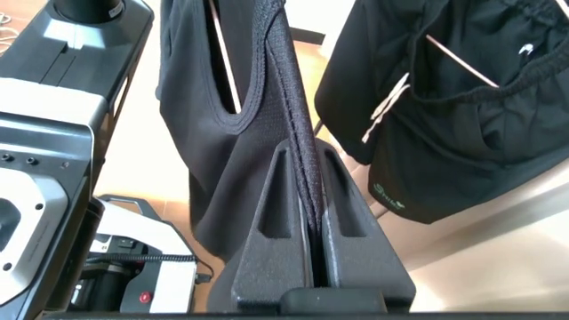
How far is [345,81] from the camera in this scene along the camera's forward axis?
614 millimetres

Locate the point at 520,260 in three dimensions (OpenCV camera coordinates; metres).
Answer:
(0.442, 0.184, 0.526)

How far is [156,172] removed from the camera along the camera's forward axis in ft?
4.110

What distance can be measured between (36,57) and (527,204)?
82.5cm

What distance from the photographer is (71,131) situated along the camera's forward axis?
0.350m

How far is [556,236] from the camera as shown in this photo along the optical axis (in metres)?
0.465

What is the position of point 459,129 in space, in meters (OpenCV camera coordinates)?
(0.293, -0.053, 0.472)

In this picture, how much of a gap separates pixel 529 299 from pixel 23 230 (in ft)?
2.579

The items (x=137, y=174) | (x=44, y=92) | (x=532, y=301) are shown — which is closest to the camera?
(x=44, y=92)

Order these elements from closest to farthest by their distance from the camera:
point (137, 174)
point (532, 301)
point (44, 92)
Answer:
point (44, 92), point (532, 301), point (137, 174)

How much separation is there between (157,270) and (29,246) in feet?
2.228

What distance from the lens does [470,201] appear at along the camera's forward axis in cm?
53.7

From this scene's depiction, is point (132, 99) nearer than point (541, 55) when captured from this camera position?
No

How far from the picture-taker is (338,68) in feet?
2.013

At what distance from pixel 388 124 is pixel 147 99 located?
1.260 meters

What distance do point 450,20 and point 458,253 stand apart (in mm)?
491

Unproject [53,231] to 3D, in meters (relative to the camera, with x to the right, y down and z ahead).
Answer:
(-0.246, 0.076, 0.306)

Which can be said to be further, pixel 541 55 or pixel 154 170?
pixel 154 170

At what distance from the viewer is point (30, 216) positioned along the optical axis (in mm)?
290

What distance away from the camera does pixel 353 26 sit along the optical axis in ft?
1.722

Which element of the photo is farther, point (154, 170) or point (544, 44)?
point (154, 170)

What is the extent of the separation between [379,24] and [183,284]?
878 millimetres

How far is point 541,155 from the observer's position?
1.441 ft
